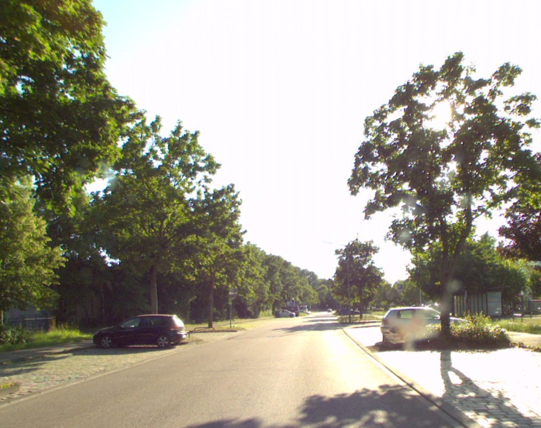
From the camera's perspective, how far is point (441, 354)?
14.2 metres

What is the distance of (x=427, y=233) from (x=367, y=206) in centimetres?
304

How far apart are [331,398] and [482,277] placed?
4339 cm

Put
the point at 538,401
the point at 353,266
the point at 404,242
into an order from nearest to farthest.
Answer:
the point at 538,401 < the point at 404,242 < the point at 353,266

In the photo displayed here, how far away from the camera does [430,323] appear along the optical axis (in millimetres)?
19804

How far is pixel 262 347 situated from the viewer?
19.9m

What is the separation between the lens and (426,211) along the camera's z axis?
53.7 feet

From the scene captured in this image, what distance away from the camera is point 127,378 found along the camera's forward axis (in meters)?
11.7

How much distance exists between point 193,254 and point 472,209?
13076 mm

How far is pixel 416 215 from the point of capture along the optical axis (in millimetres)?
16216

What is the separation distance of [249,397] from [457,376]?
4.73 meters

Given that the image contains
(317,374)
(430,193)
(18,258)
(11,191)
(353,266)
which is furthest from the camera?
(353,266)

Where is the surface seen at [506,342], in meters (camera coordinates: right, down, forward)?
(8.18, 4.35, 15.55)

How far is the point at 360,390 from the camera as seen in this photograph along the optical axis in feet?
27.8

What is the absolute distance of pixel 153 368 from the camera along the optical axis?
1377 centimetres

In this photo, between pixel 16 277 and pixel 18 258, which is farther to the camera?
pixel 18 258

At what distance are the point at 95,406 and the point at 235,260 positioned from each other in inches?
1149

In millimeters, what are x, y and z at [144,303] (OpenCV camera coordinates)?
(-10136, 7175, 38329)

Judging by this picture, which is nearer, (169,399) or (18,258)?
(169,399)

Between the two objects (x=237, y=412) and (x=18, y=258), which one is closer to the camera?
(x=237, y=412)

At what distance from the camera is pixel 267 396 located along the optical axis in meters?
8.03

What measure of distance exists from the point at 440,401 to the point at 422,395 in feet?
2.31

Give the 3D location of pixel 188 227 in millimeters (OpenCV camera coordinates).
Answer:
(-4040, 761, 24186)
